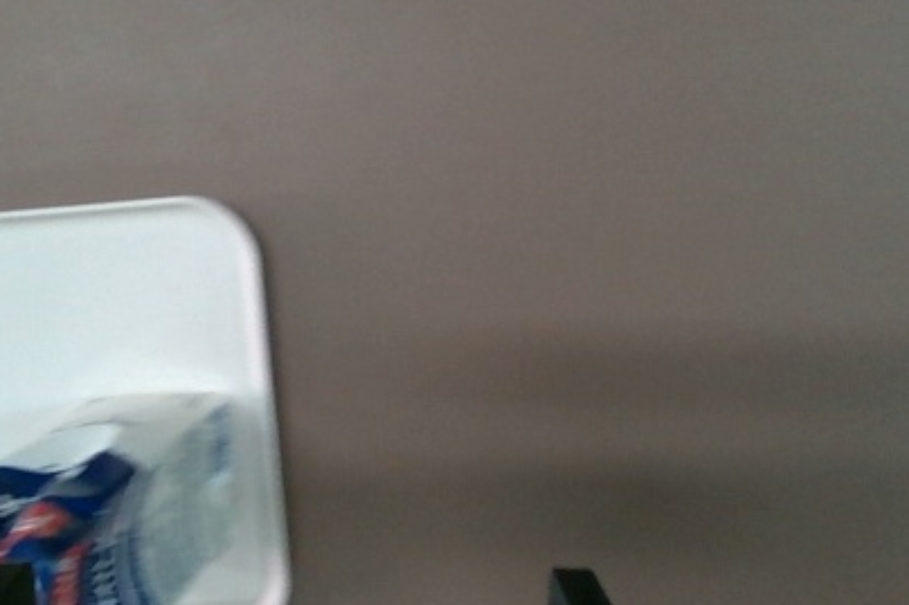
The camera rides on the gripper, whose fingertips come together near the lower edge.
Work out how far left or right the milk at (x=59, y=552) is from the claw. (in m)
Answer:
0.07 meters left.
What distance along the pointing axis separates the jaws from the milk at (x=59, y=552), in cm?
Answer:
8 centimeters.
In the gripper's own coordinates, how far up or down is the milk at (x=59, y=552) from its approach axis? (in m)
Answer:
0.03 meters down.
